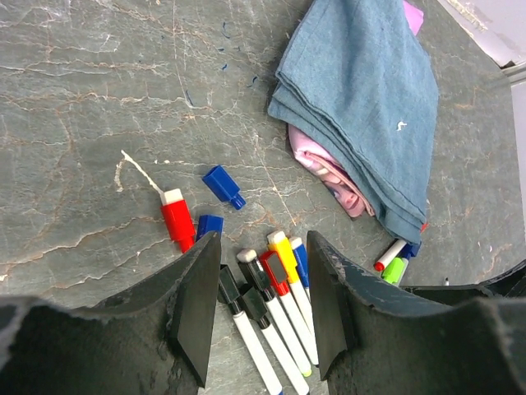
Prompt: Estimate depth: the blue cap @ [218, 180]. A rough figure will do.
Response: 22cm

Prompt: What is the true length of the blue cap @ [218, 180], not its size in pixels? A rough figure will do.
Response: 3cm

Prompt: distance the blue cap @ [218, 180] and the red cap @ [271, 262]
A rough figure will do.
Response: 7cm

